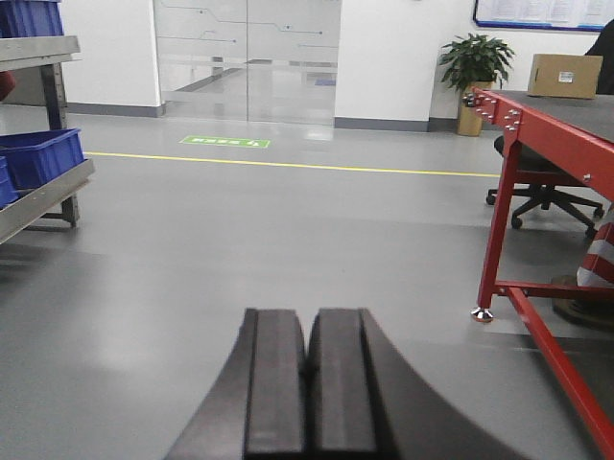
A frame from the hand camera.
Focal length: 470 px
The spot at (11, 345) is at a depth of one hundred fifty-three centimetres.
Measured from the camera, the spot at (448, 182) is three hundred thirty centimetres away.
In this photo, of the spot at (276, 306) and the spot at (93, 217), the more distant one is the spot at (93, 217).
A straight line from the spot at (93, 217) to the spot at (448, 182) would be two hundred twenty-seven centimetres long.
The distance separating the spot at (307, 429) and the spot at (41, 42) is roughly two hundred nine centimetres.
Measured from the camera, the farther of the spot at (307, 429) and the spot at (41, 42) is the spot at (41, 42).
The estimated distance from the spot at (276, 306) to the spot at (18, 286) is one hundred three centimetres.
The distance from the camera to the spot at (18, 286) is one hundred eighty-six centimetres.
